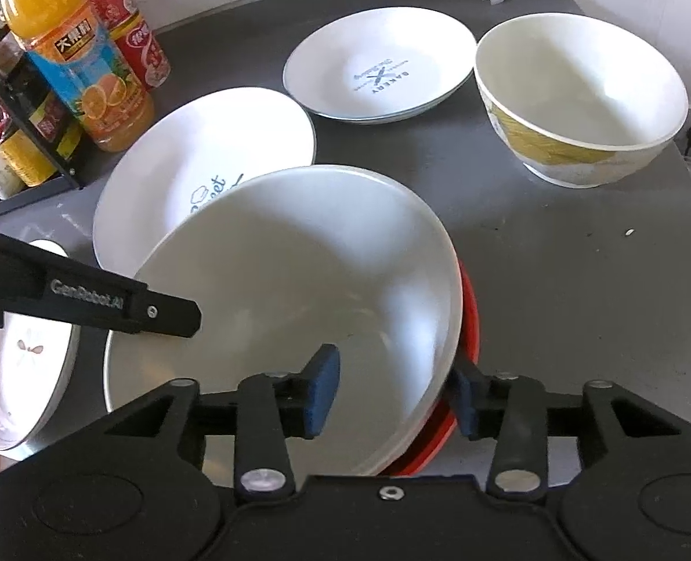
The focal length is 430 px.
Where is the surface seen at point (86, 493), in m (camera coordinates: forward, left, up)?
(0.050, 0.039, -0.032)

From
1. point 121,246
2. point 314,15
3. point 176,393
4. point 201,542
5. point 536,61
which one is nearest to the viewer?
point 201,542

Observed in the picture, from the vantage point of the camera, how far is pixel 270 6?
43.4 centimetres

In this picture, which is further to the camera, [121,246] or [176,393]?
[121,246]

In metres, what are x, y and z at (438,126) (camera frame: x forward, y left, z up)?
(0.331, -0.075, 0.125)

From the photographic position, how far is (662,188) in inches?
10.22

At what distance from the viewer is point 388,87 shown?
35.7 centimetres

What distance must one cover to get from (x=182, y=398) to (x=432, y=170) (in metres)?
0.272

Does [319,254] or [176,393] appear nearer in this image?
[176,393]

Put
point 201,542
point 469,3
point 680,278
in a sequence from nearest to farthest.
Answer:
point 201,542 < point 680,278 < point 469,3

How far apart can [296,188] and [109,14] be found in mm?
410

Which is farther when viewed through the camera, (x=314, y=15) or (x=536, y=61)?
(x=314, y=15)

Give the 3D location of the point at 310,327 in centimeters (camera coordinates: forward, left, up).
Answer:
(20.8, 1.7, -2.3)

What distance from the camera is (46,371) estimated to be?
0.311 meters

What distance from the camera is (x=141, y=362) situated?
0.169 metres

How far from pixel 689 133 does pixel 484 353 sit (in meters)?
0.730

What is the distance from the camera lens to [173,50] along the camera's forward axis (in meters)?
0.478

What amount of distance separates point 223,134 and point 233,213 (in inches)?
8.33

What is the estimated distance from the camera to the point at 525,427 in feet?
0.231

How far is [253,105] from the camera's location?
352mm

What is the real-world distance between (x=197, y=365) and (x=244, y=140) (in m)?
0.238

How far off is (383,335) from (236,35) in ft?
1.505

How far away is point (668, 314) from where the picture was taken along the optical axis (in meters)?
0.223
